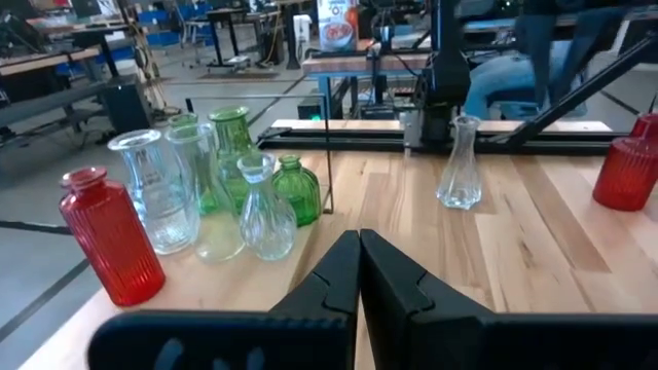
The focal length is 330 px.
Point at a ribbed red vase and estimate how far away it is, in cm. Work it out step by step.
Pixel: (629, 170)
Edge pixels: (615, 208), (643, 140)
Size in pixels = √((643 − 615)² + (208 − 140)²) = 74 px
Actual size ≈ 9.9 cm
Distance from the camera = focal length × actual size / size in pixels = 330 × 9.9 / 74 = 44.1 cm
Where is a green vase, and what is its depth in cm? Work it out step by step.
Pixel: (295, 180)
Edge pixels: (280, 158), (317, 218)
Size in pixels = √((317 − 280)² + (218 − 158)²) = 70 px
Actual size ≈ 8.8 cm
Distance from the camera = focal length × actual size / size in pixels = 330 × 8.8 / 70 = 41.5 cm
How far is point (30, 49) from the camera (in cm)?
309.7
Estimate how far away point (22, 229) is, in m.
2.106
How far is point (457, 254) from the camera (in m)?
0.415
